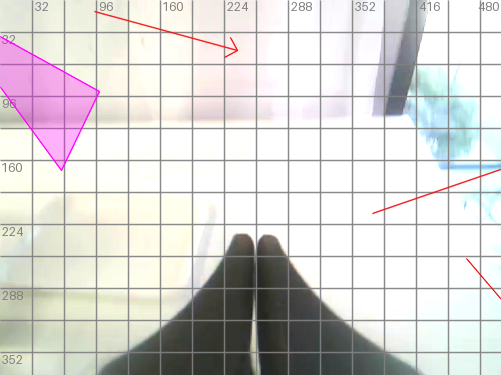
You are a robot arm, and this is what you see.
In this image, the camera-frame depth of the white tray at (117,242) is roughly 20.5 inches.
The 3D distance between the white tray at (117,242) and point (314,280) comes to 10.3 inches.
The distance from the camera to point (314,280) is 18.1 inches.
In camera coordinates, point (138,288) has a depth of 18.1 inches.
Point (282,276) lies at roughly 3.5 inches from the camera.
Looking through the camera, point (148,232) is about 21.0 inches away.
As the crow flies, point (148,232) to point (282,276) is 18.5 inches.
